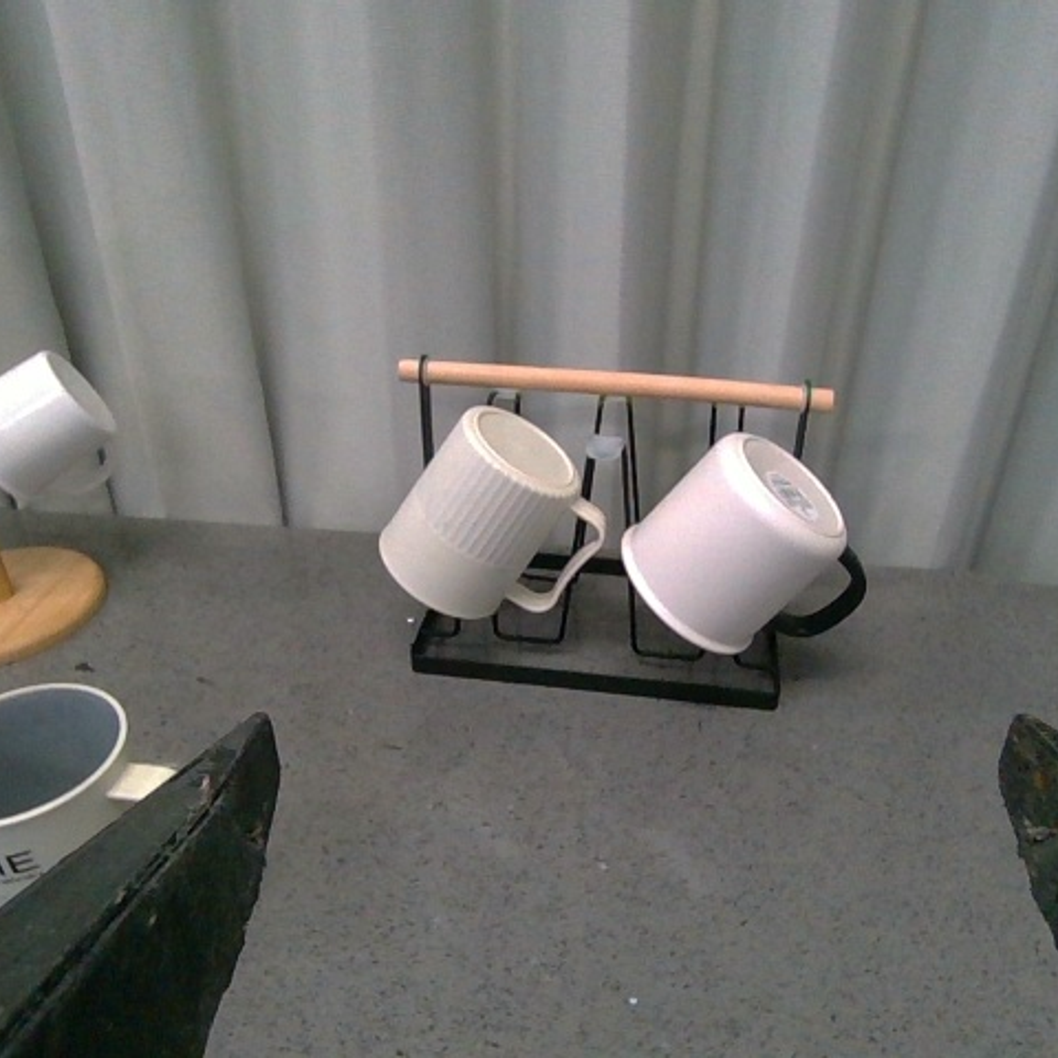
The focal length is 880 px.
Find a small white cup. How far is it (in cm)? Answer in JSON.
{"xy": [36, 428], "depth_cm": 51.7}
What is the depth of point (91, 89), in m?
0.520
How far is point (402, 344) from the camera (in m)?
0.611
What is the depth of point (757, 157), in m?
0.560
